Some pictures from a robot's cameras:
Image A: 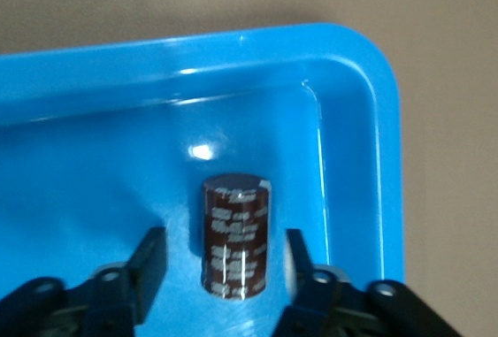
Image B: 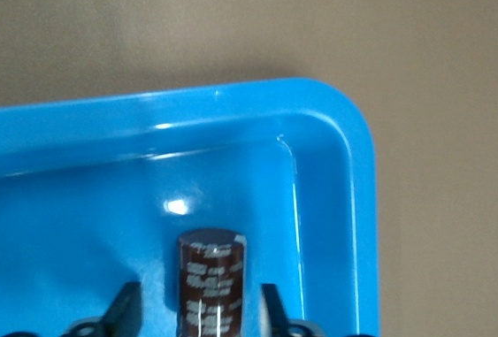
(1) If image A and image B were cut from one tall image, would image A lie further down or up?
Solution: down
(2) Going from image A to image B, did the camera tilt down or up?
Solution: up
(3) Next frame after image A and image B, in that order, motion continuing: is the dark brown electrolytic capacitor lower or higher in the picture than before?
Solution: lower
